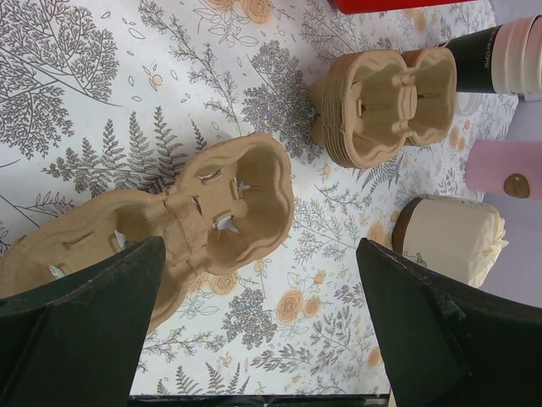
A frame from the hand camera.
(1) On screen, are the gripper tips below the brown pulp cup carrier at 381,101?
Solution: yes
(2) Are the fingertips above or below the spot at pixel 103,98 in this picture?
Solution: below
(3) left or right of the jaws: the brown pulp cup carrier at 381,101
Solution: right
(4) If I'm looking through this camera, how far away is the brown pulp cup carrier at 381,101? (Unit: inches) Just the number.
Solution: 13.6
